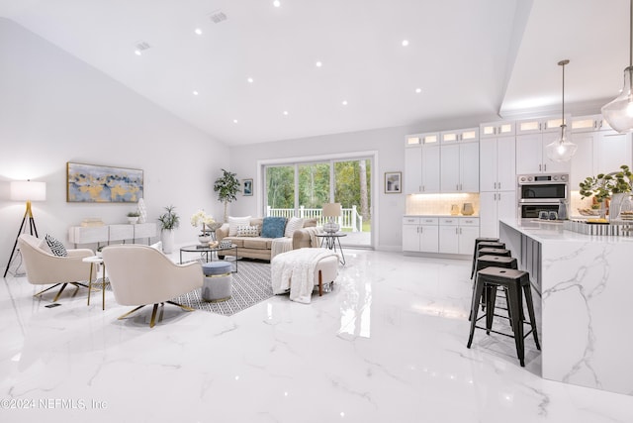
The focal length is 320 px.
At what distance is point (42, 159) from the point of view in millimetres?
5812

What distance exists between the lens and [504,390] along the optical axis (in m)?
2.01

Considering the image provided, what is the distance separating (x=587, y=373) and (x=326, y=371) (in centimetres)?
166

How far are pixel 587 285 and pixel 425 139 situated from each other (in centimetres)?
524

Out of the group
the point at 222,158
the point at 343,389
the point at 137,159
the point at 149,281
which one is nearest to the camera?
the point at 343,389

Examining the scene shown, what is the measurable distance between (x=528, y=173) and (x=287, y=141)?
5.68 metres

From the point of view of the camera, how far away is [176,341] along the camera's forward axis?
9.06ft

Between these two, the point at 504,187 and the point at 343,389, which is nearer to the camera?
the point at 343,389

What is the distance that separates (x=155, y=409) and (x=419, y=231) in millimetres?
5919

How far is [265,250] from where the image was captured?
625cm

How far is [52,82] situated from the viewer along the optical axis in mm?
5922

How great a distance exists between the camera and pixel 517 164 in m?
5.94

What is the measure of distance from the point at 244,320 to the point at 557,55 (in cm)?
465

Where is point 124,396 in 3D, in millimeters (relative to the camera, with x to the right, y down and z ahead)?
(-1164, 1119, 1966)

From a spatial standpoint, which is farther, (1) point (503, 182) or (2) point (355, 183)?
(2) point (355, 183)

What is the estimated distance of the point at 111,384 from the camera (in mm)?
2090

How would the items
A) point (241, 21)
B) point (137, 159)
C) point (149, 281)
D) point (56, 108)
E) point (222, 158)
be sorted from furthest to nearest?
point (222, 158), point (137, 159), point (56, 108), point (241, 21), point (149, 281)

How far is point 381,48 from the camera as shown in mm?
4992

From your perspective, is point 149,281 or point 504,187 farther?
point 504,187

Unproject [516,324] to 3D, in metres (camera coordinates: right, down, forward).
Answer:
(1.44, 0.81, 2.34)

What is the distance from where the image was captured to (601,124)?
17.8ft

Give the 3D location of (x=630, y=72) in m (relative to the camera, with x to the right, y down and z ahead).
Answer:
(2.22, -0.98, 2.29)

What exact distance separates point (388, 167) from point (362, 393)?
6189 millimetres
